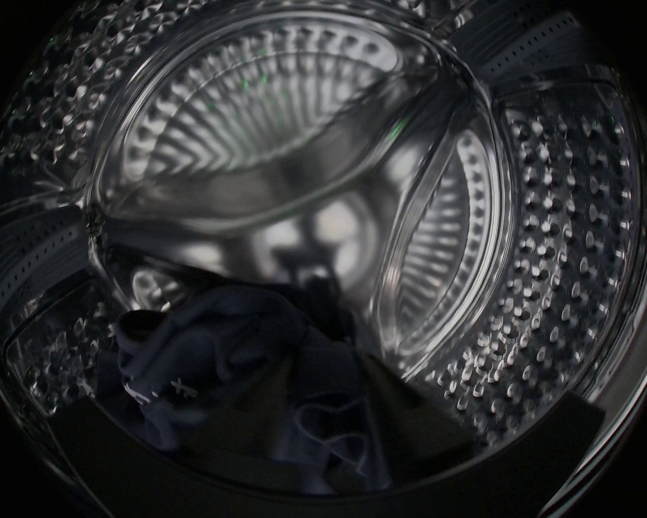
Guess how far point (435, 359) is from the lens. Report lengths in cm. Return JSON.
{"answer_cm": 20.5}
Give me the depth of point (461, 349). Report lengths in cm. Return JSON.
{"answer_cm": 18.7}
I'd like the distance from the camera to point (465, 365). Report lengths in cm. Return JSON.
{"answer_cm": 16.9}
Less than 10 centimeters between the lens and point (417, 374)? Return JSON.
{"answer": false}
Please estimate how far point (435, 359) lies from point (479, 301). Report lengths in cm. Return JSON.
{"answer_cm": 10.4}
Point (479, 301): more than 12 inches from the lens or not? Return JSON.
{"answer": false}
